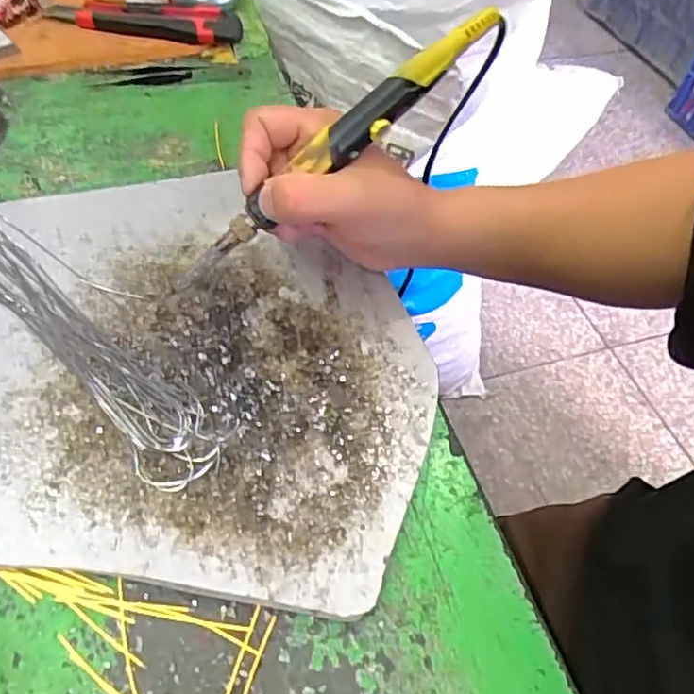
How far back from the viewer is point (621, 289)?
14.02 inches

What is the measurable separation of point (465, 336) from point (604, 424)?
35.5 centimetres

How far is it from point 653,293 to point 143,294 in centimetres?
29.2

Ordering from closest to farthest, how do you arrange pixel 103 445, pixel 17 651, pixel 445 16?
pixel 17 651 < pixel 103 445 < pixel 445 16

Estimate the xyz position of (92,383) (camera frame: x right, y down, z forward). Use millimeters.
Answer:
(-125, 18, 297)

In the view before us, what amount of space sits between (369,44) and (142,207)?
0.251 metres

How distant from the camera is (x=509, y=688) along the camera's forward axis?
0.813ft

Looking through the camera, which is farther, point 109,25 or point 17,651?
point 109,25

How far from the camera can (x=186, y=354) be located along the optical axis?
12.26 inches

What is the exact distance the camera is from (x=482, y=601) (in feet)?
0.870

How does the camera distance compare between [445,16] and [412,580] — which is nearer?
[412,580]

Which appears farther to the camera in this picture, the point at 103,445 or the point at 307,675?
the point at 103,445

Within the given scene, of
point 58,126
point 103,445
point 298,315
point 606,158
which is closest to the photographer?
point 103,445

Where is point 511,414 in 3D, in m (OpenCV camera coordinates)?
(0.304, 0.123, 1.146)

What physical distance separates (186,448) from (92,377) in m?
0.065

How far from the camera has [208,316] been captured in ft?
1.072

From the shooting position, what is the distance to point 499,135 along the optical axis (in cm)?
106.7

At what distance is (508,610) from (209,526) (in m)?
0.132

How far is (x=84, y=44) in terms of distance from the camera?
0.485 metres

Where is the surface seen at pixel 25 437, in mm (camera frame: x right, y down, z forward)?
(-147, 41, 278)

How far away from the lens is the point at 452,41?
0.880 ft

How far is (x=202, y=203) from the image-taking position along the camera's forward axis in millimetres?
380

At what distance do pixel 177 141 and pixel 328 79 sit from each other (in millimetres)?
170
